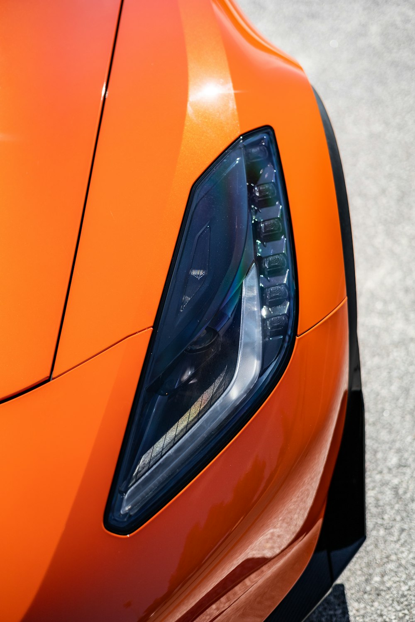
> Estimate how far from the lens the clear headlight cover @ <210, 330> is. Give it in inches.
44.8in.
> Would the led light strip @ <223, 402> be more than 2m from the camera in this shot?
No.
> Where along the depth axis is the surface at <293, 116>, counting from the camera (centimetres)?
123.2cm.
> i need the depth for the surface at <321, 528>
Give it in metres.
1.290m.
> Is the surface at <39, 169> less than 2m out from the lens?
Yes.
